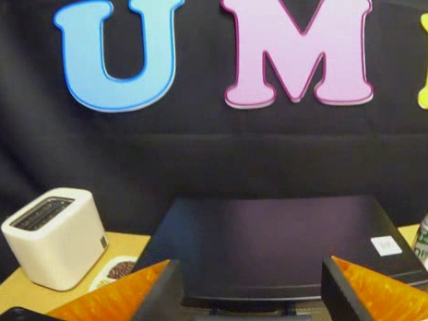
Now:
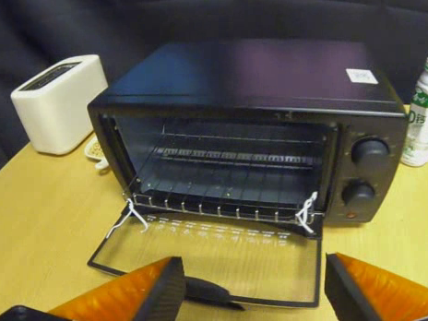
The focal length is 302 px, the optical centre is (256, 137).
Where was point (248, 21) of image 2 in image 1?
[244, 158]
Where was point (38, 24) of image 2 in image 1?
[21, 140]
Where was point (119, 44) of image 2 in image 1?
[111, 182]
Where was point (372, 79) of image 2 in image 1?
[396, 247]
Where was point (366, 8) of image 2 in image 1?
[358, 138]
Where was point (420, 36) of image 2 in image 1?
[407, 157]
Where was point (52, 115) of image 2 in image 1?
[50, 258]
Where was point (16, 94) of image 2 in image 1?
[7, 228]
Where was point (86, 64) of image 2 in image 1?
[80, 203]
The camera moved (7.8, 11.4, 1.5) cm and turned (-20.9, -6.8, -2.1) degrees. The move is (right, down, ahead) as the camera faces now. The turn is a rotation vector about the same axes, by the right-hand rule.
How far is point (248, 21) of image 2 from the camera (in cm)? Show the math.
In image 1: (244, 158)
Lens distortion: too large to triangulate
Estimated depth ~ 67.1 cm
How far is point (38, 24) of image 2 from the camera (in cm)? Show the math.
In image 1: (21, 140)
Lens distortion: too large to triangulate
Estimated depth ~ 60.5 cm
